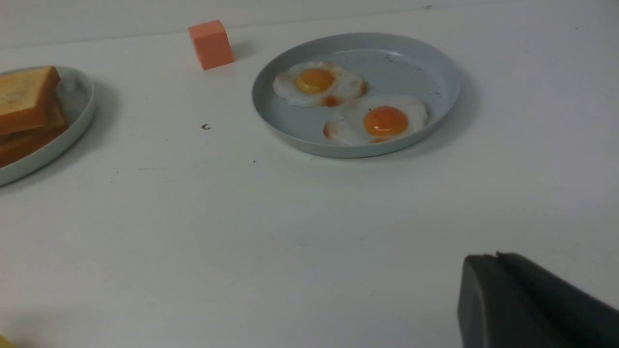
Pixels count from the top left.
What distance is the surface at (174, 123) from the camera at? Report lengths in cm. 41.3 cm
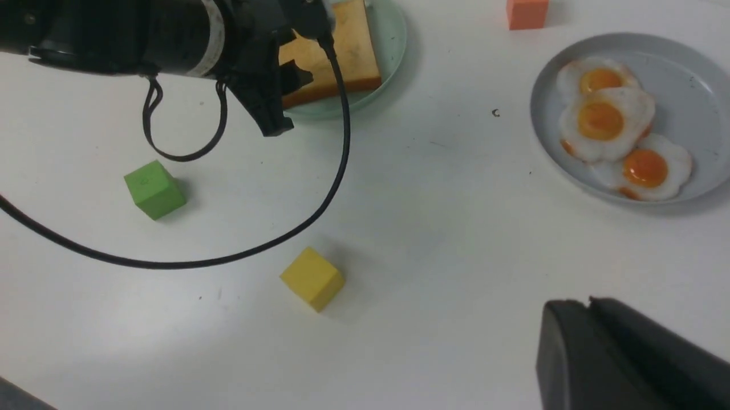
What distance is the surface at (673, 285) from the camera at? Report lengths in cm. 41.9 cm
